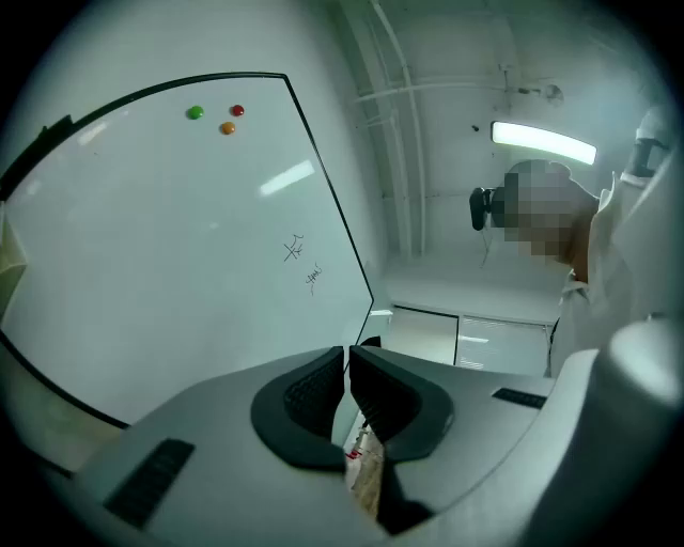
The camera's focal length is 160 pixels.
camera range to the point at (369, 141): 1.7 m
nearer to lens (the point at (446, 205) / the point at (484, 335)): The point at (484, 335)
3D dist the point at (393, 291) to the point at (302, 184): 2.3 m
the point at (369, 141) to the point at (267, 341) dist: 2.3 m
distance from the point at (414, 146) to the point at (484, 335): 2.6 m
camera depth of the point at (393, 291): 2.4 m
